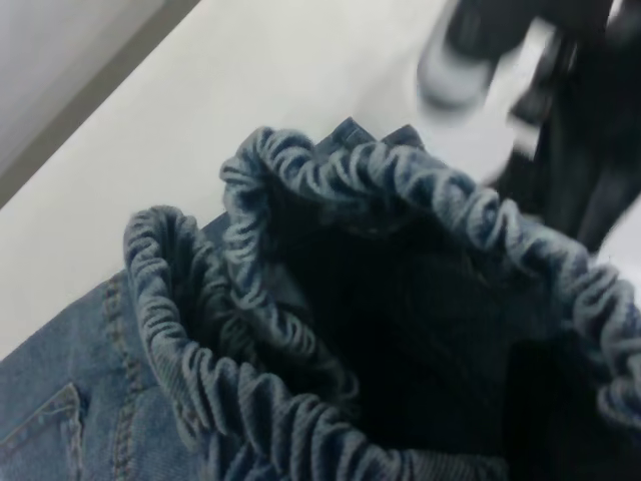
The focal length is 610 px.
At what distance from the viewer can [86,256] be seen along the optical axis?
14.34 inches

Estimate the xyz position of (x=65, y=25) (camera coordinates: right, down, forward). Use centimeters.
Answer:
(-18.1, -15.4, 42.8)

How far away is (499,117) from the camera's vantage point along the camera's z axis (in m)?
0.443

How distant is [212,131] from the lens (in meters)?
0.409

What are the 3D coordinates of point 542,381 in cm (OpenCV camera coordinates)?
(3.7, 2.3, 10.6)

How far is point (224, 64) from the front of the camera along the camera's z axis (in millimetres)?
432

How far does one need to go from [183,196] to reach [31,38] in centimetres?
15.8

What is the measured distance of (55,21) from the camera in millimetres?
428

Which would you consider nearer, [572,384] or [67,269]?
[572,384]

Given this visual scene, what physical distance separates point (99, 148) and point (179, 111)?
57 millimetres

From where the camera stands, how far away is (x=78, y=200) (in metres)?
0.376

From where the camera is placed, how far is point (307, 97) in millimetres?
430

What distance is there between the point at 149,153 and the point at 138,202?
0.035m

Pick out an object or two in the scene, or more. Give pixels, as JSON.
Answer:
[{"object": "ruched waistband", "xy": [322, 178]}]

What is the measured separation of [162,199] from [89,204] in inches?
1.68

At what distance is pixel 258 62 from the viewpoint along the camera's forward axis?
0.437 m

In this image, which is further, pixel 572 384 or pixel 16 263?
pixel 16 263
